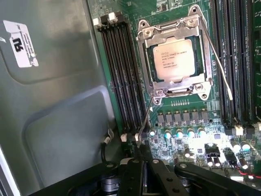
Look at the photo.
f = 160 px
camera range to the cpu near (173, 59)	0.18 m
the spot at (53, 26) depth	0.14 m
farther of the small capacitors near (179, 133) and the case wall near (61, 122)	the small capacitors
